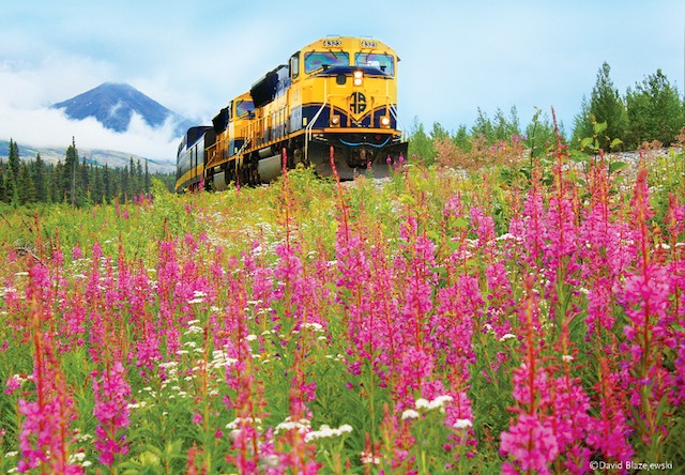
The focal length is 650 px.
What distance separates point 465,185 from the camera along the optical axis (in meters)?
12.1

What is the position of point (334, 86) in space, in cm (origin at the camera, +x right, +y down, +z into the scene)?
(-25, -478, 2061)

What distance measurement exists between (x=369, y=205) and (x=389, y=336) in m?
8.41

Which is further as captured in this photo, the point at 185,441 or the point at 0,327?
the point at 0,327

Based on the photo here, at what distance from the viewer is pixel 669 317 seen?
3.07 meters

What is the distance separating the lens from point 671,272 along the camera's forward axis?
3.36 metres

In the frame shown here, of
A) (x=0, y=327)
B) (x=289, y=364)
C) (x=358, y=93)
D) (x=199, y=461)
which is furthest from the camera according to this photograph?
(x=358, y=93)

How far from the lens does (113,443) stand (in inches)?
131

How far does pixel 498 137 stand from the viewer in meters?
27.7

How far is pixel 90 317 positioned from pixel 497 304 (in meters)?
4.82

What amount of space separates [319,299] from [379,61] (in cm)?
1745

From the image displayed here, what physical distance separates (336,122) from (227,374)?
17571 millimetres

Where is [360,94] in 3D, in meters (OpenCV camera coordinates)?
(0.57, -4.62, 21.12)

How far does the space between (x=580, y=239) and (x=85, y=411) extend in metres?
3.61

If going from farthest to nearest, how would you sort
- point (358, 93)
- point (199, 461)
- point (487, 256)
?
point (358, 93) → point (487, 256) → point (199, 461)

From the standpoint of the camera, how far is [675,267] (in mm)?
3354

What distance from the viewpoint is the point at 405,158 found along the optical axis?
21.6m

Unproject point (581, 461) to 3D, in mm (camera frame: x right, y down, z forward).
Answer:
(1003, 940, 2738)

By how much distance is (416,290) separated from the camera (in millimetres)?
3703

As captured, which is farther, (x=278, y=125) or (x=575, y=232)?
(x=278, y=125)

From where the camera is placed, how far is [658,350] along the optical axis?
125 inches

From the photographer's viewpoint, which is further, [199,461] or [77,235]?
[77,235]

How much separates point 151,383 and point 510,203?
18.6 feet
